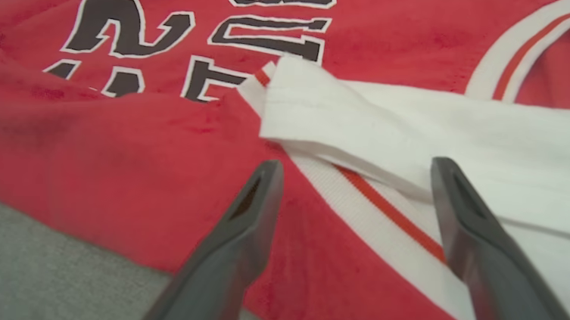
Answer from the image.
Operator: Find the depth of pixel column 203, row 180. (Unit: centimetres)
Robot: That's 13.8 cm.
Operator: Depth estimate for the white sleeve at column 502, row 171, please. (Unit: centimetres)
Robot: The depth is 10.7 cm.
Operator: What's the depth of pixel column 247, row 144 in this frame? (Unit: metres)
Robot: I'd say 0.135 m.
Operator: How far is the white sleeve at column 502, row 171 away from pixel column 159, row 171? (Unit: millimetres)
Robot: The distance is about 118 mm.
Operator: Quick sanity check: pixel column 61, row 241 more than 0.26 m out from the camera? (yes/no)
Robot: no
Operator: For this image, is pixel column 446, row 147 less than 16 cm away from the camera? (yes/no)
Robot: yes
